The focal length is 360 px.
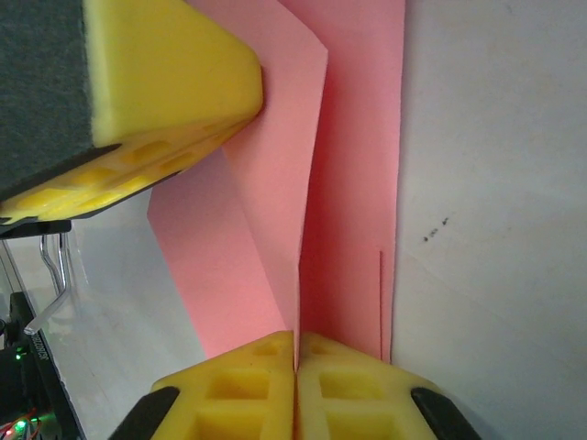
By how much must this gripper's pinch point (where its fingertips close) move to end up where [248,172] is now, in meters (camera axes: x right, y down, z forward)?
(-0.014, -0.047, 0.010)

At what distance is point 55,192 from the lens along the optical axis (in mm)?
70

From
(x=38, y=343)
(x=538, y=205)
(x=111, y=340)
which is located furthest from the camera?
(x=38, y=343)

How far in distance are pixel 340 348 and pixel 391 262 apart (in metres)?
0.02

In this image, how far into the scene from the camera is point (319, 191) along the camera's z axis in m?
0.09

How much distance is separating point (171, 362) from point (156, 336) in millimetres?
16

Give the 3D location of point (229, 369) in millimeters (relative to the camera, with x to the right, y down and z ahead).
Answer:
(-12, 30, 71)

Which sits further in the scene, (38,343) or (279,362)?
(38,343)

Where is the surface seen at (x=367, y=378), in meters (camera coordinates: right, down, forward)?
(0.015, 0.031, 0.071)

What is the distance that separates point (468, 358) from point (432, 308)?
11 millimetres

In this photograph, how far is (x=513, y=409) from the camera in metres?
0.06

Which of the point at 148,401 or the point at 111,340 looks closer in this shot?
the point at 148,401

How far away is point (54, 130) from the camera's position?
6.0 centimetres

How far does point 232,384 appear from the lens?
0.07 metres

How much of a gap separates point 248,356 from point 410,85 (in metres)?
0.07

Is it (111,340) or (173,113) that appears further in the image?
(111,340)

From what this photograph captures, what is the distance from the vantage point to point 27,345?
12.94 inches

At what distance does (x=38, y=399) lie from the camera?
0.30 metres

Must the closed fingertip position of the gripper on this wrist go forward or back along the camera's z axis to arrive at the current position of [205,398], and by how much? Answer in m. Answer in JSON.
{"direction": "back", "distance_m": 0.032}

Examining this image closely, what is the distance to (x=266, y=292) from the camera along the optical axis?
0.362 ft

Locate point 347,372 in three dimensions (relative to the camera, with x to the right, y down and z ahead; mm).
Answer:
(11, 30, 71)

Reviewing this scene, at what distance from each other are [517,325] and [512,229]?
17mm

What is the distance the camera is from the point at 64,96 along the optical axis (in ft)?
0.20

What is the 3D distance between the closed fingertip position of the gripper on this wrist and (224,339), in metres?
0.04

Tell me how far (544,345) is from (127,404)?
20.0 centimetres

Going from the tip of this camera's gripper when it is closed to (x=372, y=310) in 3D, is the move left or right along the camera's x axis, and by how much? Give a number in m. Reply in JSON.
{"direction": "right", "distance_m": 0.017}

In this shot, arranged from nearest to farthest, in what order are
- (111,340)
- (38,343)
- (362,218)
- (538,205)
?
(538,205)
(362,218)
(111,340)
(38,343)
